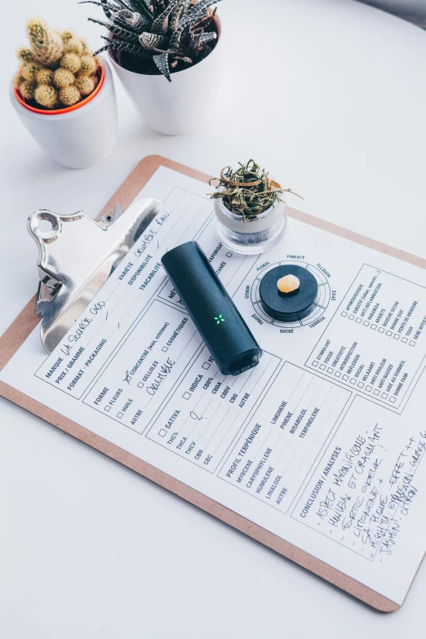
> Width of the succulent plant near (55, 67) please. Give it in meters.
Approx. 0.07 m.
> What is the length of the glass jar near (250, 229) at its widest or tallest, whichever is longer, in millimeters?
Approx. 53 mm.
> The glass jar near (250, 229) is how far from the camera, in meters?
Approx. 0.72 m.
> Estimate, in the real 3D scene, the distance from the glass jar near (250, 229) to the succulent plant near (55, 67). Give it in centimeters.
Approx. 20 cm.
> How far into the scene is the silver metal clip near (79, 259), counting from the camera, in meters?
Approx. 0.75 m.
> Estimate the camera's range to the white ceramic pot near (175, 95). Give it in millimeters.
Approx. 763 mm.
